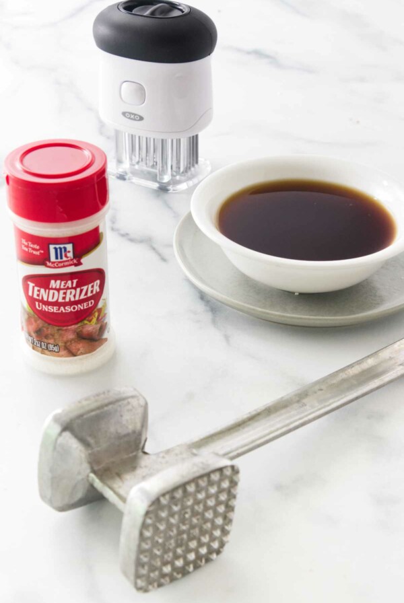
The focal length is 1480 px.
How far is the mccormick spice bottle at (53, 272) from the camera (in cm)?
75.5
